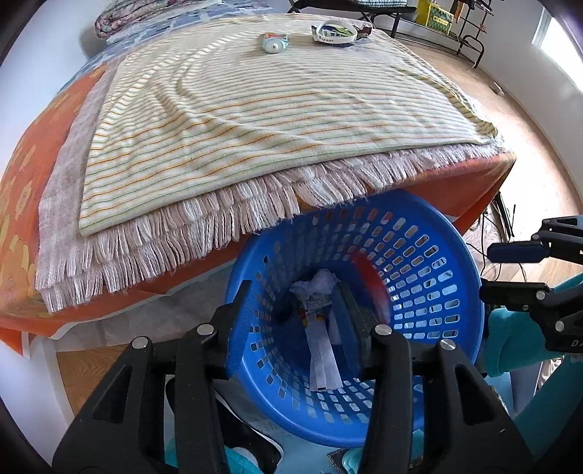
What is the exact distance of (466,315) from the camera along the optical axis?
17.3cm

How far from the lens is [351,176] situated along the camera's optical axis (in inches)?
5.96

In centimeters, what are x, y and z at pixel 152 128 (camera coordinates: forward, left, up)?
(15.7, 12.5, 9.1)

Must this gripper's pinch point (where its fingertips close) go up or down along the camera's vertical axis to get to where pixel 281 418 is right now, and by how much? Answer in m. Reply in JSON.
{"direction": "down", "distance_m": 0.105}

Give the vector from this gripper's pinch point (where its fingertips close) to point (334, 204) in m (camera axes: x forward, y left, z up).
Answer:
(0.011, -0.027, 0.052)

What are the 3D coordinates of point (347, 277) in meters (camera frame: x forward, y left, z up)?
(0.398, -0.100, -0.087)

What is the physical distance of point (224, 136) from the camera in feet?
0.51

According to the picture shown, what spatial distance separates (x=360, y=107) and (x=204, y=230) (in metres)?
0.17

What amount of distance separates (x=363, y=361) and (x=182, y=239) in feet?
0.38

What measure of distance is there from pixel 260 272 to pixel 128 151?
17.0cm

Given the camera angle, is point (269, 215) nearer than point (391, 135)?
Yes

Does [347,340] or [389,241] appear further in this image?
[389,241]

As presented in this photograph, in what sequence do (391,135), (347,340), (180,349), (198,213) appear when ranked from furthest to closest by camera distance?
(391,135) → (198,213) → (347,340) → (180,349)

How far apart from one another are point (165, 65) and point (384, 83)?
0.29 metres

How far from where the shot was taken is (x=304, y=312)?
1.277 ft

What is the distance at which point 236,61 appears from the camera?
21.4 centimetres

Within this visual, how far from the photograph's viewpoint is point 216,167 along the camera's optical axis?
0.14m

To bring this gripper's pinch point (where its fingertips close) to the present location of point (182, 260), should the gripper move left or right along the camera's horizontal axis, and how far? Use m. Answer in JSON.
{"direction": "left", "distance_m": 0.067}

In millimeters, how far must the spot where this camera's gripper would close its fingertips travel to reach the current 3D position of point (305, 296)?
282

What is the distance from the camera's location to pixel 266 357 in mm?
215

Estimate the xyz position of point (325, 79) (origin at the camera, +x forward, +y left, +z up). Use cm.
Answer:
(19.8, -3.5, 15.9)

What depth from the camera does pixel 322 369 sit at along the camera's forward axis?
256mm

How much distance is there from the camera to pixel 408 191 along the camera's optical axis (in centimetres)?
21.3

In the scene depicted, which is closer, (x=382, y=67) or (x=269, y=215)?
(x=269, y=215)

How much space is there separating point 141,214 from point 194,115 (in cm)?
9.5

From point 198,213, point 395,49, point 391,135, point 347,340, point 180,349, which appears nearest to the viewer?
point 180,349

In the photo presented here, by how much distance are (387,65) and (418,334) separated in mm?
388
